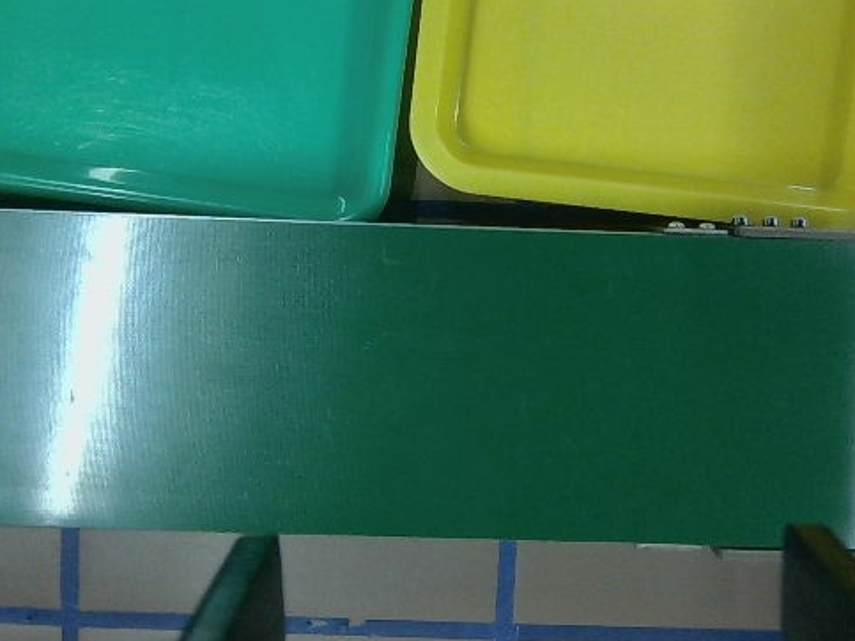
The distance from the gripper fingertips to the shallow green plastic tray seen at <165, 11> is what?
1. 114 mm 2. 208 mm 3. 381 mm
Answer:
3.
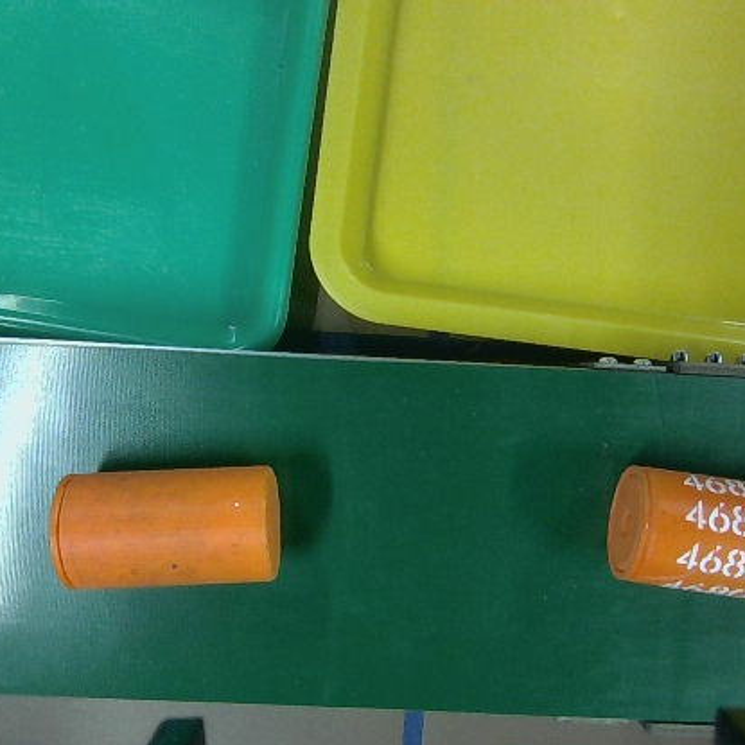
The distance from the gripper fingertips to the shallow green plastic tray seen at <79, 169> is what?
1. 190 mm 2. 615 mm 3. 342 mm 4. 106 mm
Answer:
3.
